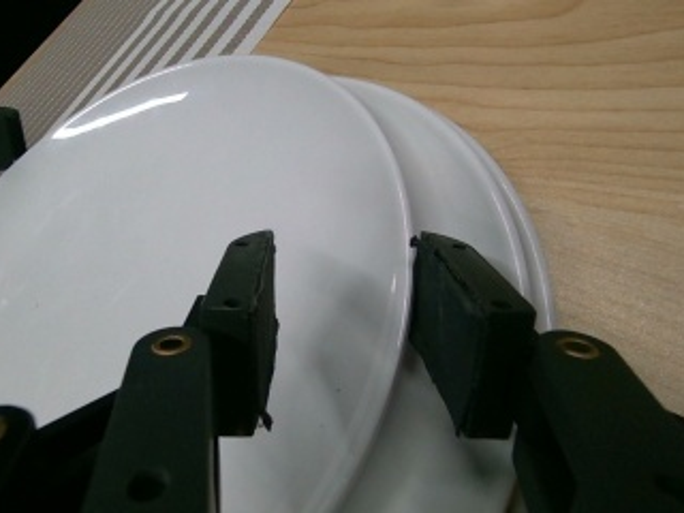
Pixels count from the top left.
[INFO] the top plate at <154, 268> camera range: 178 mm
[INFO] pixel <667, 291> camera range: 109 mm
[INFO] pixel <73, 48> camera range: 375 mm
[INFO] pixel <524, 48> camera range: 165 mm
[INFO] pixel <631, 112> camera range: 136 mm
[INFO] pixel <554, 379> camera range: 65 mm
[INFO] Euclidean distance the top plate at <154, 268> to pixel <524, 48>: 157 mm
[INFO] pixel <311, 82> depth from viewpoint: 162 mm
